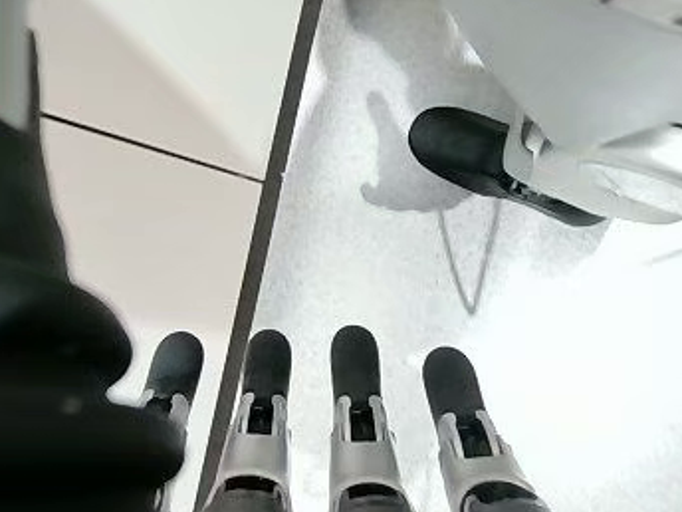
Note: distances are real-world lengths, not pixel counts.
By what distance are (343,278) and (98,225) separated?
28.5 centimetres

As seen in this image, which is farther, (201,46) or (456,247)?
(456,247)

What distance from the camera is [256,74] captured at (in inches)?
19.46

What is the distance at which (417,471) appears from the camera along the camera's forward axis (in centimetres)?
59.5

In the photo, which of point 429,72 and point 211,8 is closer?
point 211,8

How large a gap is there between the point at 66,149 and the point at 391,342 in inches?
14.44

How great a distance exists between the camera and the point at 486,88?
589mm

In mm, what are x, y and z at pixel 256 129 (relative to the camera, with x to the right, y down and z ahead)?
(-72, -108, 517)

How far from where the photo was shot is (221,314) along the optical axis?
0.54 m

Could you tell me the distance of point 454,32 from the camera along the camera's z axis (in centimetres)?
59.0

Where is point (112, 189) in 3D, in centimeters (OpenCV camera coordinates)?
(-13.8, -4.0, 36.0)

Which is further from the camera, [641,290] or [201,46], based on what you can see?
[641,290]

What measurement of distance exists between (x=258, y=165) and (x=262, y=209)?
5.4cm

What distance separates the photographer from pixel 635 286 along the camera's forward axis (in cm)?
57.6

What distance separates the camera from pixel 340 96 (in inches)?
23.67

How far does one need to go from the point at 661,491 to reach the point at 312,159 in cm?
42.4

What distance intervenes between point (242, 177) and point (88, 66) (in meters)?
0.21

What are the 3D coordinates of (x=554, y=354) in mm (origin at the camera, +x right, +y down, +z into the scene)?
(190, 88, 584)

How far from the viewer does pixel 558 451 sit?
58.5 centimetres

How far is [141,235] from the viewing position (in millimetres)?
401

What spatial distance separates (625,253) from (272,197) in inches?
12.70
